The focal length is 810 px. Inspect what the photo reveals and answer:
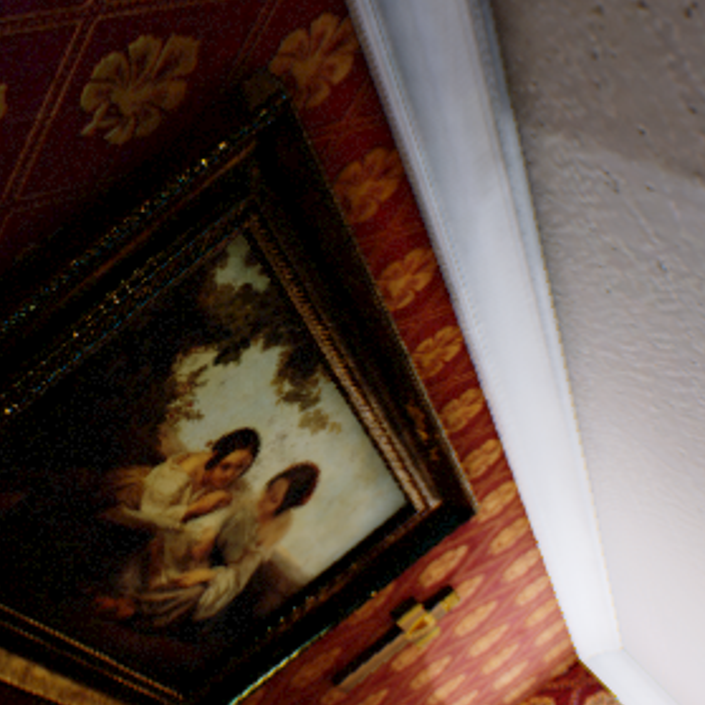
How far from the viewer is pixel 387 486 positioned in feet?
8.88

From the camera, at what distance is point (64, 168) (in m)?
1.37

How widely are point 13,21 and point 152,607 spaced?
5.64ft

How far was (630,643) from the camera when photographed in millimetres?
4952

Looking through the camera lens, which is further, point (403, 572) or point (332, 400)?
point (403, 572)

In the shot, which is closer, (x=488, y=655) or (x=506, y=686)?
(x=488, y=655)

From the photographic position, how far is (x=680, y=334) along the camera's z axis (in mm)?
1966

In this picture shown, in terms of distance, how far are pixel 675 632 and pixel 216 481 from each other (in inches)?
103

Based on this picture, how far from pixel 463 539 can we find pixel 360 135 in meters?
2.04

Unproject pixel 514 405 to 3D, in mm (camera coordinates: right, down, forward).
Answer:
(490, 170, 2823)

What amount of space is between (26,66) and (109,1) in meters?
0.17

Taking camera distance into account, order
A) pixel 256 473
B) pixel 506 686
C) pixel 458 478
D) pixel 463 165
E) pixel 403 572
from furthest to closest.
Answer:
pixel 506 686 > pixel 403 572 > pixel 458 478 > pixel 256 473 > pixel 463 165

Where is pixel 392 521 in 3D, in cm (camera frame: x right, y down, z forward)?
(11, 57, 283)

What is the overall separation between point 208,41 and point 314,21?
0.74 feet

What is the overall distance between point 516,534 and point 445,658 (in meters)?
0.87

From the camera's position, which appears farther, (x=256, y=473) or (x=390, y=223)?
(x=256, y=473)

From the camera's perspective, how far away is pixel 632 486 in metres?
2.97

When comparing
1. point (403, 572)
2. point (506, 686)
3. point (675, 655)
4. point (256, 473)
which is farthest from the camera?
point (506, 686)

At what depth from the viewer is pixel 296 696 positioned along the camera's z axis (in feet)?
11.1

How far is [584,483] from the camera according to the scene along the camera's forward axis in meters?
3.37

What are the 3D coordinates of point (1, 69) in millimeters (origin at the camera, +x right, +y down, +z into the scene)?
(-567, -458, 1206)

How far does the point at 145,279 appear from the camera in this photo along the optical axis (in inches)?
61.4

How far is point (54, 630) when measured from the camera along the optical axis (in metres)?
2.05
